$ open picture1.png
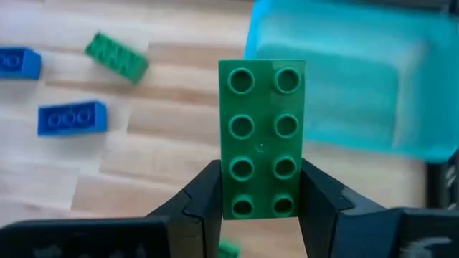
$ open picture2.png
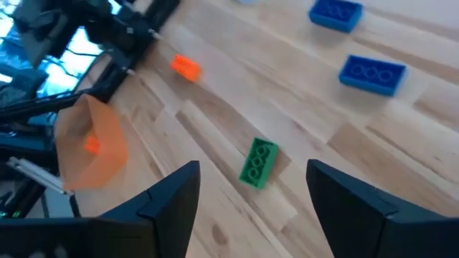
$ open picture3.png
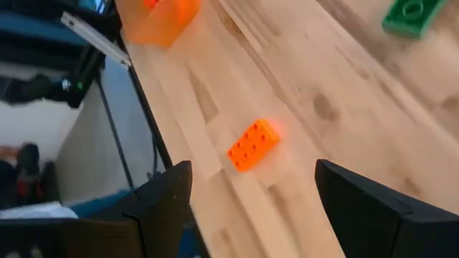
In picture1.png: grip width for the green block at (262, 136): 3 cm
